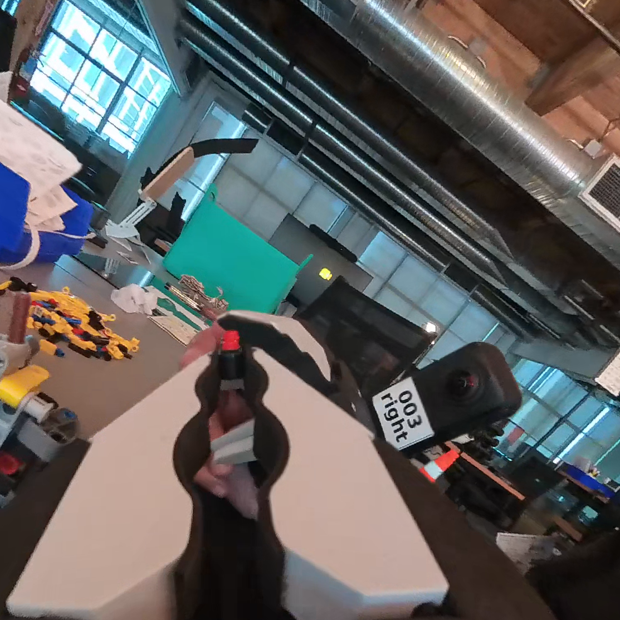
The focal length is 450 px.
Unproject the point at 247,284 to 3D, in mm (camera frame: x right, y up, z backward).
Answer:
(-214, 68, -1479)

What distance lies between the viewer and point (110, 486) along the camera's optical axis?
74 millimetres

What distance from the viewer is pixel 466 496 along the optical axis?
12.142 ft

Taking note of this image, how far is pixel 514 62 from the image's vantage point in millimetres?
4325

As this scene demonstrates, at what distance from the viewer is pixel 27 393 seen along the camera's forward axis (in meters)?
0.125

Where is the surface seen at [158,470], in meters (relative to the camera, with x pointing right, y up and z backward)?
(-0.029, -0.031, -0.079)

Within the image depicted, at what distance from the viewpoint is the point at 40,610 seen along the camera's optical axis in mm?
51

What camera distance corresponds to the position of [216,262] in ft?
4.828

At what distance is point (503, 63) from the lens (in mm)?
4327

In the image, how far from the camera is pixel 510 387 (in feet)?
0.838

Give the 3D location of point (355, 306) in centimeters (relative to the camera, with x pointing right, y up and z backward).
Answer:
(13.2, -0.7, -150.9)

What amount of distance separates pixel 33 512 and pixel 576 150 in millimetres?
4357

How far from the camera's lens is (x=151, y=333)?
25.94 inches
